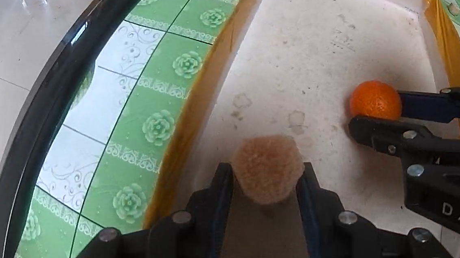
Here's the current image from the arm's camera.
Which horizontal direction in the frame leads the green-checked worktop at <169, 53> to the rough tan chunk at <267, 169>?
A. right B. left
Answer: A.
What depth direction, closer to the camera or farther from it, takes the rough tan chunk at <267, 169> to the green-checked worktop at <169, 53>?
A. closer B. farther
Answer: B.
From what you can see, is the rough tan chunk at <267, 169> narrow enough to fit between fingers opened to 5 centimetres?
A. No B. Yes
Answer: B.
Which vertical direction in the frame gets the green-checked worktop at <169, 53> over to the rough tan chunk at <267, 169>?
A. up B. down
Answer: B.
